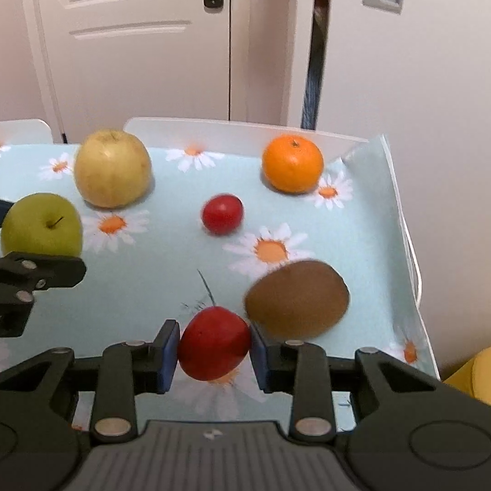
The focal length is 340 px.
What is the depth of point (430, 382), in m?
0.065
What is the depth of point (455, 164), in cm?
37.5
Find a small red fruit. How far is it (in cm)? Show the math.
Pixel: (215, 342)
Endpoints: (186, 327), (239, 363)
Size in pixels = √((239 − 186)² + (363 − 327)²) = 64 px
True size ≈ 2.6 cm
Depth = focal length × true size / size in pixels = 340 × 2.6 / 64 = 13.8 cm
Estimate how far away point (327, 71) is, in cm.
33.9
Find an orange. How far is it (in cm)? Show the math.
Pixel: (292, 160)
Endpoints: (262, 164), (323, 164)
Size in pixels = 323 − 262 = 61 px
True size ≈ 5.7 cm
Depth = focal length × true size / size in pixels = 340 × 5.7 / 61 = 31.8 cm
